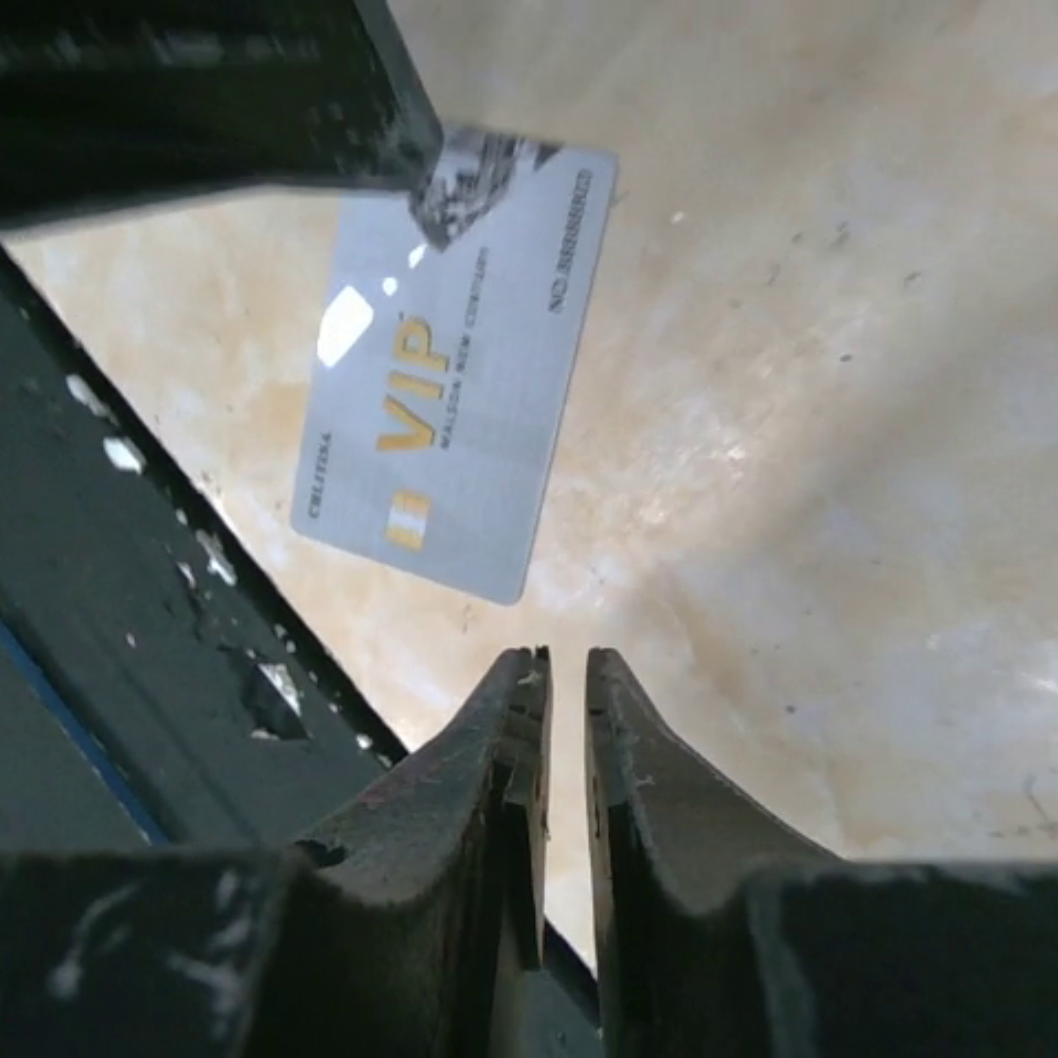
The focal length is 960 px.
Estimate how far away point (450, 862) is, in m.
0.069
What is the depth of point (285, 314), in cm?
19.4
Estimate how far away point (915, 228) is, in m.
0.153
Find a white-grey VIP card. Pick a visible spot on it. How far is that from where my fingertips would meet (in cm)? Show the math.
Where the fingertips would meet: at (561, 667), depth ~ 14.9 cm
White-grey VIP card: at (466, 258), depth ~ 17.9 cm
Ahead = object depth - fingertip depth = 17.9 - 14.9 = 3.0 cm
Right of the fingertips ~ -1.9 cm
Down from the fingertips ~ -7.2 cm
Total distance = sqrt(ahead**2 + right**2 + down**2) = sqrt(3.0**2 + (-1.9)**2 + (-7.2)**2) = 8.0 cm
